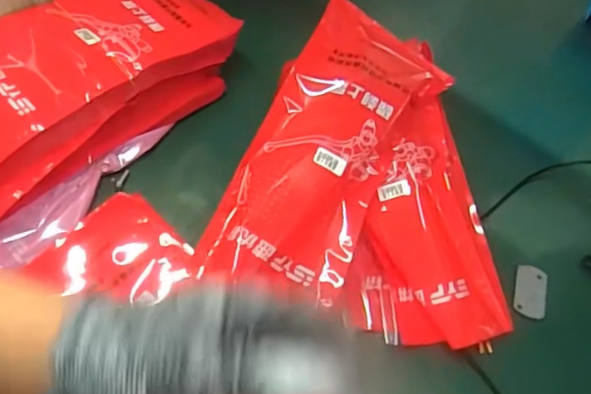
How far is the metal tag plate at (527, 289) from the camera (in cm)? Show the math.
Endpoints: (532, 265), (528, 319)
Real span ≈ 5.2 cm
Span in the image = √((532 − 528)² + (319 − 265)²) = 54 px
Focal length ≈ 590 px
Distance from the camera = focal length × real span ÷ span in the image = 590 × 5.2 ÷ 54 = 56.8 cm
